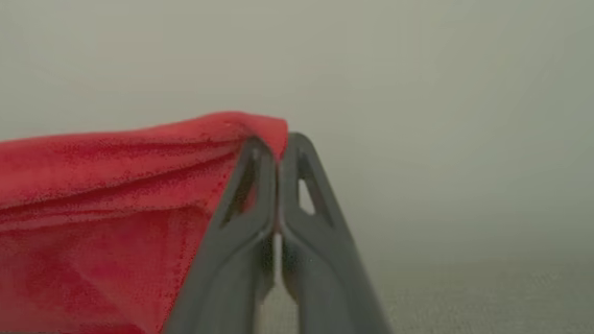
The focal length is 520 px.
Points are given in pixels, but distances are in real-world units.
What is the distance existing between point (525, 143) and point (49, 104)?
1.337ft

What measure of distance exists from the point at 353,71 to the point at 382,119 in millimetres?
51

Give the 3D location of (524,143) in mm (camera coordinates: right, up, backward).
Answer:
(192, 20, -434)

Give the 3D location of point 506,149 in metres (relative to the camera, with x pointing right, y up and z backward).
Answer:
(0.178, 0.015, -0.438)

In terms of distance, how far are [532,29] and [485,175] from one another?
135 millimetres

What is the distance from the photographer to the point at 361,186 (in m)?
0.47

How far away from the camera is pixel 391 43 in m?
0.39

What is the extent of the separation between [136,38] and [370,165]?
22.4 centimetres

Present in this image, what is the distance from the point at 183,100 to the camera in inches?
16.81

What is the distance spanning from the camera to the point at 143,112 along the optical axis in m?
0.43

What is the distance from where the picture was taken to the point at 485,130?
1.408ft

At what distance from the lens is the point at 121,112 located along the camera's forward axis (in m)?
0.43

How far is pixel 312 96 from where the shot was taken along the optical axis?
41.9cm

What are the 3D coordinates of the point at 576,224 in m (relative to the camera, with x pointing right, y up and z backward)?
(0.256, -0.052, -0.479)

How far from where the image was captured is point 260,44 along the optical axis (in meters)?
0.40

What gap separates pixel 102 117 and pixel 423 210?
297 mm

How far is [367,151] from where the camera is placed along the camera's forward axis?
17.55 inches

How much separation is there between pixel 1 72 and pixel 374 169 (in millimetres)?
329
